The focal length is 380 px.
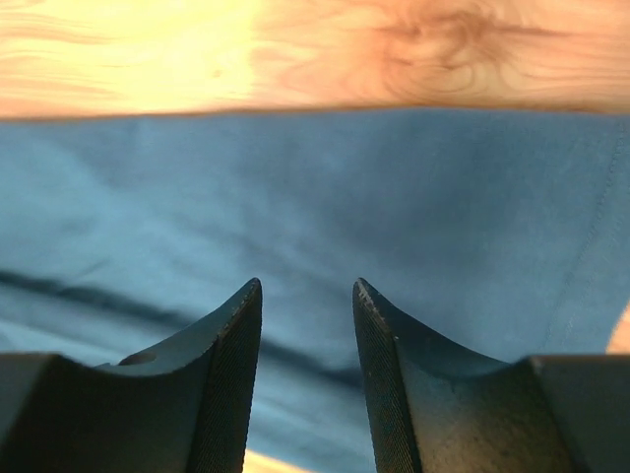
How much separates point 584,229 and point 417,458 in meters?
0.114

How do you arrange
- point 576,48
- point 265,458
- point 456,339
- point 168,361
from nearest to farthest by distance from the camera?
point 168,361 < point 576,48 < point 456,339 < point 265,458

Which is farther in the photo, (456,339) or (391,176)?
(456,339)

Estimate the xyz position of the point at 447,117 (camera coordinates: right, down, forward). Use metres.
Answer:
(0.048, -0.041, 0.132)

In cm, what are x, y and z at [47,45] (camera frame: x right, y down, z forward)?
(-12.1, -8.7, 17.3)

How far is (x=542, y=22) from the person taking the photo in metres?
0.118

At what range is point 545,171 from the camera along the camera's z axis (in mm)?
129

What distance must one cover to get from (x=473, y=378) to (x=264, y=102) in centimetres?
13.8

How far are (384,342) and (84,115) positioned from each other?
180mm

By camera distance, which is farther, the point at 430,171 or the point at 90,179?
the point at 90,179

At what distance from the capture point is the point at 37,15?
16.8 centimetres

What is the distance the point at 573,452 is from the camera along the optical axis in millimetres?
30

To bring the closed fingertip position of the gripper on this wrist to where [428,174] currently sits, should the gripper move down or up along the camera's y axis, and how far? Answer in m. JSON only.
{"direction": "up", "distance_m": 0.043}

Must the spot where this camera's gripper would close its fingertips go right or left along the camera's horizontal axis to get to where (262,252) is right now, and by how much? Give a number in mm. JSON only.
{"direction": "left", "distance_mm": 22}

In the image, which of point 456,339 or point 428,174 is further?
point 456,339

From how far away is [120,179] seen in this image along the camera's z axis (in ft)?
0.606

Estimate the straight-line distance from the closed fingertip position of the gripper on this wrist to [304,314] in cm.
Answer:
4.2

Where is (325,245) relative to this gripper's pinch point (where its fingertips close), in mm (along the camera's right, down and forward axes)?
(8, -15, 20)

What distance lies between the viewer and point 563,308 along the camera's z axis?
0.153 m

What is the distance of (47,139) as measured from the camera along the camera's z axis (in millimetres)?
182

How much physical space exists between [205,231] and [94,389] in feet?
0.497

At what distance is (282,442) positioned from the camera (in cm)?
23.1

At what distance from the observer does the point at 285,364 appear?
0.622 ft

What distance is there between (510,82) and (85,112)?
18.5cm

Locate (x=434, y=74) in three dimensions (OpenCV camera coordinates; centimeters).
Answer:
(4.4, -5.6, 13.3)

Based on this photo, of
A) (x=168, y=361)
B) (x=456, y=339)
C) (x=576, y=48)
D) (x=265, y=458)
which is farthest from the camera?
(x=265, y=458)

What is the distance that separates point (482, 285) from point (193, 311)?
0.145 meters
